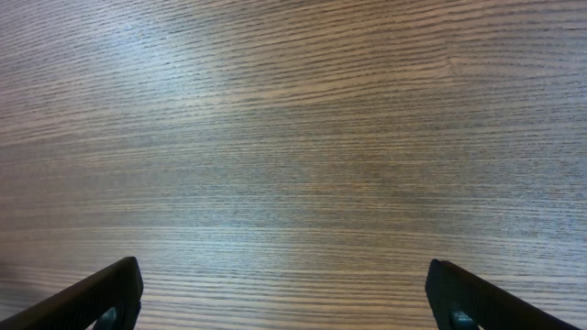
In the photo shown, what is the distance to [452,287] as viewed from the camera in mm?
82

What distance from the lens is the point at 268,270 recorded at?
222mm

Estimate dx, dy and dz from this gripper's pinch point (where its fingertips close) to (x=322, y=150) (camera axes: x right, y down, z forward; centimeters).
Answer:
(2.0, -4.3, 8.8)

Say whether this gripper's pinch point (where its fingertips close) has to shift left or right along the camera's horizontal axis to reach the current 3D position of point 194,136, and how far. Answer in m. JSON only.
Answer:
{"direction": "left", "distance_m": 0.064}

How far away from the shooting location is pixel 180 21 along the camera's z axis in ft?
0.579

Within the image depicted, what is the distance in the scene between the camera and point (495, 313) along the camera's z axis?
0.067 meters

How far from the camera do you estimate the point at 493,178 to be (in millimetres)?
166

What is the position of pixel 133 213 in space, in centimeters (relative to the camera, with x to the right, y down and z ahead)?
(-12.4, 3.9, 23.3)

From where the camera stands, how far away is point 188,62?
18.4cm

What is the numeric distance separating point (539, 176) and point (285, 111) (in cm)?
14.5

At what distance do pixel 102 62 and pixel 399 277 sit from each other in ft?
0.806

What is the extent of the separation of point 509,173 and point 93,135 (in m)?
0.274

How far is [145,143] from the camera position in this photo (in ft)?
0.689

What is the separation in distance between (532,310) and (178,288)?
248 mm

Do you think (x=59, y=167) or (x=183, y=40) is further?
(x=59, y=167)

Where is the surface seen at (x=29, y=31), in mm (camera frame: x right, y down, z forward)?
(-179, -91, 202)

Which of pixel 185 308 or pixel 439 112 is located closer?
pixel 439 112

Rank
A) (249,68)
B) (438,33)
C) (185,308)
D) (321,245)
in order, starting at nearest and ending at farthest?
1. (438,33)
2. (249,68)
3. (321,245)
4. (185,308)

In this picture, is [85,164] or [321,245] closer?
[321,245]

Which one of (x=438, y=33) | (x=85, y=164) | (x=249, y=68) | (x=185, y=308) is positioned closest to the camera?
(x=438, y=33)

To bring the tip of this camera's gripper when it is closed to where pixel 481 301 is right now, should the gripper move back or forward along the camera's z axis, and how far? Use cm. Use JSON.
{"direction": "back", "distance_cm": 2.3}

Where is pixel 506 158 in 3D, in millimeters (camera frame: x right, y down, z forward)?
(118, -3, 161)

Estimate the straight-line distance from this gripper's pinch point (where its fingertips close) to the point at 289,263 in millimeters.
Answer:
126

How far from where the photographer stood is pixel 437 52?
15.2 centimetres

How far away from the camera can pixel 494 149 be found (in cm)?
16.1

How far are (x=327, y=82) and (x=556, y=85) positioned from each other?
11.3 centimetres
